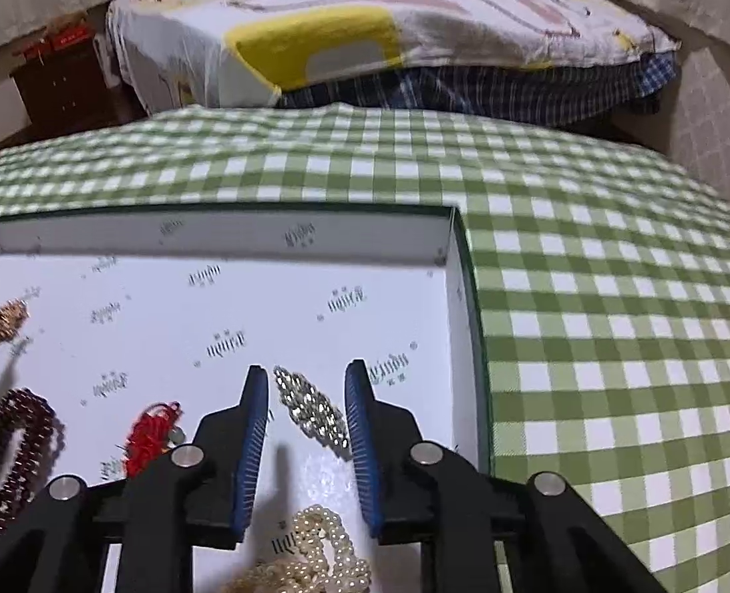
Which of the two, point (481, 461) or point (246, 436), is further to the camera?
point (481, 461)

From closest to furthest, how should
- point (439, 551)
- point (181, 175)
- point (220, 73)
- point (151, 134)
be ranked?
1. point (439, 551)
2. point (181, 175)
3. point (151, 134)
4. point (220, 73)

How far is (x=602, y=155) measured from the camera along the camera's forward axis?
33.5cm

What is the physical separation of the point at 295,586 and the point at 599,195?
0.284m

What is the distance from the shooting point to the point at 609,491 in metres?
0.128

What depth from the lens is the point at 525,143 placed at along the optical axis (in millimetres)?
342

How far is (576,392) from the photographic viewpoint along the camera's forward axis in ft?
0.522

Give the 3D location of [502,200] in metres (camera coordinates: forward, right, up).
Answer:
(0.238, 0.086, 0.057)

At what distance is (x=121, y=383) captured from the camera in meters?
0.158

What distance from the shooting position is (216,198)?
248 mm

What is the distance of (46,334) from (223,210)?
12.4 centimetres

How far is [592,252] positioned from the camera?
21.6 centimetres

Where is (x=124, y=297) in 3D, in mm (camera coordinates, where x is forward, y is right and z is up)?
(193, -128, -2)

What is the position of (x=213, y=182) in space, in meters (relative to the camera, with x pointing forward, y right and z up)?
(0.254, -0.101, 0.077)

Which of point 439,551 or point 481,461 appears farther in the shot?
point 481,461

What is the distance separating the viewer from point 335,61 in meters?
0.422

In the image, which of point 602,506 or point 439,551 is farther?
point 602,506

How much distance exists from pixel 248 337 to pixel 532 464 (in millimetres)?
133

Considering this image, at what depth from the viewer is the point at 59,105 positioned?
1.421 metres

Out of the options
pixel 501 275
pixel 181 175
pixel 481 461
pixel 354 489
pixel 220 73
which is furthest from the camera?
pixel 220 73

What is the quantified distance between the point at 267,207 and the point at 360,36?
0.349 meters

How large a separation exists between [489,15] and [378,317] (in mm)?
653

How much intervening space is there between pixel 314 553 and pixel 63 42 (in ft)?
7.332
